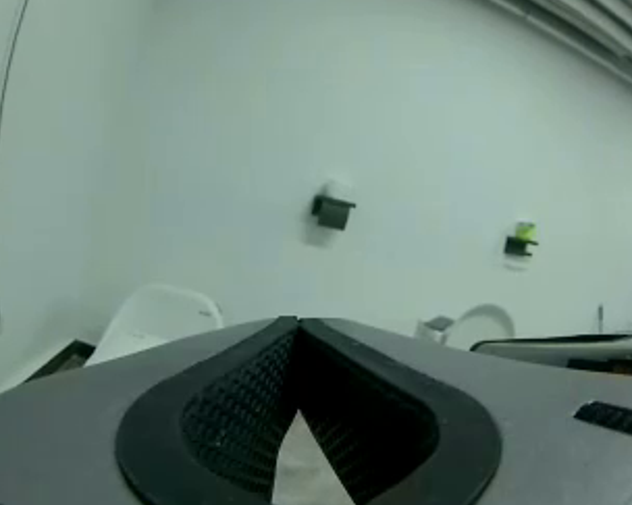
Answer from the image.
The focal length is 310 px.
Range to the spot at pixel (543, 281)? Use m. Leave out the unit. 1.81
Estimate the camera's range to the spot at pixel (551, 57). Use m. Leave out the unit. 1.51
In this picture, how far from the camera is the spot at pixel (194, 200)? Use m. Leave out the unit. 1.35
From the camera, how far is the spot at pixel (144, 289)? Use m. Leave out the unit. 1.12
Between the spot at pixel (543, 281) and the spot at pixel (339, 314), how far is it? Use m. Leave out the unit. 1.32
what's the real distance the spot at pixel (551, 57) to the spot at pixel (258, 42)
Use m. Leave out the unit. 1.86
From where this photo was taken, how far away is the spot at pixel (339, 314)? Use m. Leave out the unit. 1.59
